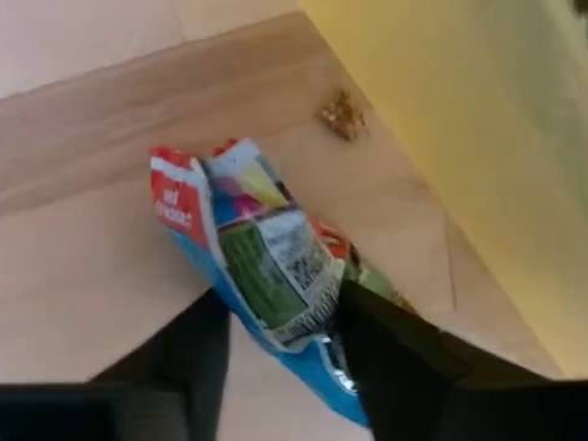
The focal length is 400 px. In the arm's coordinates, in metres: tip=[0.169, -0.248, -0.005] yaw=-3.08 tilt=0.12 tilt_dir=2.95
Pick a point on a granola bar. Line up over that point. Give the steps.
Granola bar: pixel (260, 250)
Spot straight below the gripper: (281, 293)
Offset right in the image ≈ -0.009 m
Offset up in the image ≈ 0.022 m
Image right, in the arm's axes = (cos(yaw), sin(yaw)) = (cos(-3.08), sin(-3.08)) = (-0.998, -0.062)
Image up, in the arm's axes = (-sin(yaw), cos(yaw)) = (0.062, -0.998)
Move = offset right × image right + offset up × image up = -0.009 × (-0.998, -0.062) + 0.022 × (0.062, -0.998) = (0.010, -0.021) m
Target = tip + move = (0.169, -0.248) + (0.010, -0.021) = (0.179, -0.269) m
Length of the move = √(0.010² + (-0.021)²) = 0.023 m
Lined up before moving (within 0.02 m)? 0.023 ≥ 0.02, so no
